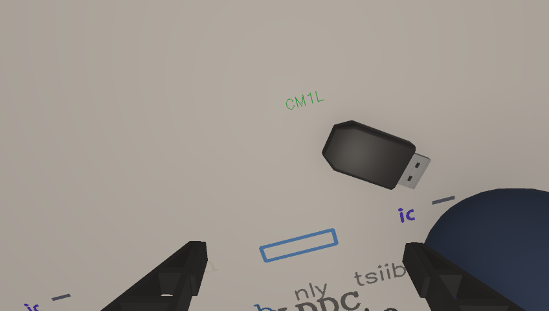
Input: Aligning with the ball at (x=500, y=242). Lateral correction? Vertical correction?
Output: right: 2 in, up: 0 in
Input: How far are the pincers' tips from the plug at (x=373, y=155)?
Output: roughly 2 in
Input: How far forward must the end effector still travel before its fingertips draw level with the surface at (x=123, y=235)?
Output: roughly 1 in
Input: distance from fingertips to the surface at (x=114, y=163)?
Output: roughly 3 in
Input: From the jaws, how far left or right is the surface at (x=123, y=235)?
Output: left: 3 in
